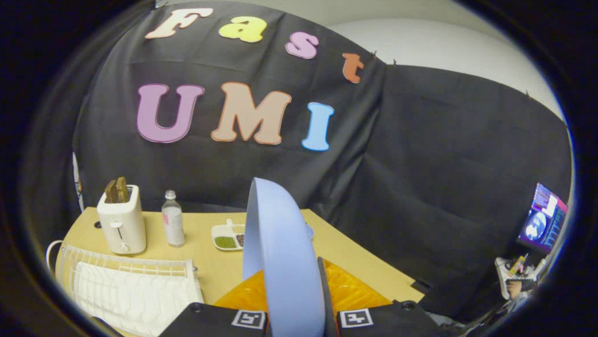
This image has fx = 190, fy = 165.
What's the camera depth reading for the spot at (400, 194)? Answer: about 0.991 m
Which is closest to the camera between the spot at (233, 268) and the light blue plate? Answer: the light blue plate
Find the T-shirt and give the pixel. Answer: no T-shirt in view
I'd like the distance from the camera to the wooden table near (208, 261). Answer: about 0.440 m
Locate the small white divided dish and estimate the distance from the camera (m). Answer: (228, 238), 0.571 m
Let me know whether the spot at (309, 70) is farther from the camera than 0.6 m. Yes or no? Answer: yes
